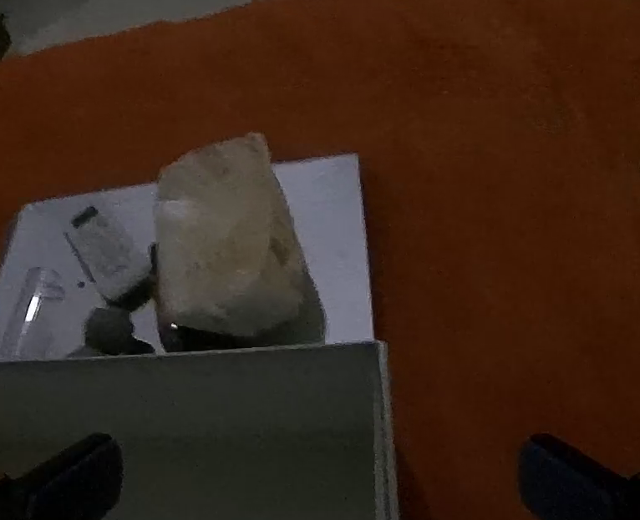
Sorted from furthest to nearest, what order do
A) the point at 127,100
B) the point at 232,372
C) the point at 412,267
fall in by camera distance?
the point at 127,100 → the point at 412,267 → the point at 232,372

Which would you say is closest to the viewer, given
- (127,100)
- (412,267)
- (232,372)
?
(232,372)

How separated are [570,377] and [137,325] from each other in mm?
370

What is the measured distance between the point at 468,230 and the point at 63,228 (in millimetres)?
414

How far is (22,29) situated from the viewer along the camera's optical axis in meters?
2.194

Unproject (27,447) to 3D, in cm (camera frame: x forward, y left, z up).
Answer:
(46.8, 24.6, -15.3)

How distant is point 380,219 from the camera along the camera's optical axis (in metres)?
0.592

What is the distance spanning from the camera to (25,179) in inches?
27.36

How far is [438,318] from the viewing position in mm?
524

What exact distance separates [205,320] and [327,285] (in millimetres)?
133

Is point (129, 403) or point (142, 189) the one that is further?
point (142, 189)

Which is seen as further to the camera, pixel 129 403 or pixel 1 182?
pixel 1 182

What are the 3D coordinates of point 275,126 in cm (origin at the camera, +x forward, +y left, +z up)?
(68.7, 5.0, 14.9)

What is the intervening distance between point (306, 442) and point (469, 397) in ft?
0.438

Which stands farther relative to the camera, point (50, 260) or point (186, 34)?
point (186, 34)

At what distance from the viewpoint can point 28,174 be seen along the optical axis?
0.699 m

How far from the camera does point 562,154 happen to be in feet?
2.033

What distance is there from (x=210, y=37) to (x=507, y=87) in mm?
401

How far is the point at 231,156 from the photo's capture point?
0.521 m

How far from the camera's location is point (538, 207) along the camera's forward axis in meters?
0.582

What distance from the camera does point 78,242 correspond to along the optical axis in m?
0.610

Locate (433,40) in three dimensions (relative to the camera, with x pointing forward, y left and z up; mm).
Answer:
(749, -140, 278)

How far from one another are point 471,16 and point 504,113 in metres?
0.198
